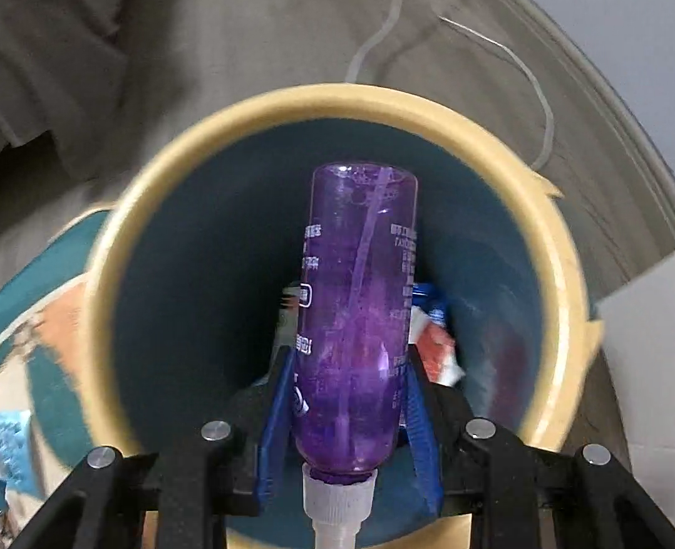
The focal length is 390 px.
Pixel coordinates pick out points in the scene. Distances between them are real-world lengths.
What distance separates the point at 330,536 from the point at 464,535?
2.37 inches

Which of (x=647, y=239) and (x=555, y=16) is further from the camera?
(x=555, y=16)

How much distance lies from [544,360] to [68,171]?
0.772 meters

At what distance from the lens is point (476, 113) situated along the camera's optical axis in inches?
19.06

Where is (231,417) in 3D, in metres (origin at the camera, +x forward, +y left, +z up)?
(0.084, 0.025, -0.034)

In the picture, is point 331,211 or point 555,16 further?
point 555,16

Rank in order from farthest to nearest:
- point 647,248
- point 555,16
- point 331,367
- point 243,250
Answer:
point 555,16
point 647,248
point 243,250
point 331,367

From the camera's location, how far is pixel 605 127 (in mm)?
407

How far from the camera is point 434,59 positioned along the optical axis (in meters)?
0.530

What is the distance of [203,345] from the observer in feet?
0.908

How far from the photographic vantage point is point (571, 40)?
41.1 centimetres

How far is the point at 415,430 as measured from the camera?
0.087m

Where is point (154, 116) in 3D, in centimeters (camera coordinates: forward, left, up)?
(60.8, 33.8, 28.6)

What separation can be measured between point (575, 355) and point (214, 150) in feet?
0.707

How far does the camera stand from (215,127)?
0.207m

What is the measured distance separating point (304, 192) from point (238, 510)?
222 millimetres

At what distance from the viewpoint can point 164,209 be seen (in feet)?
0.696
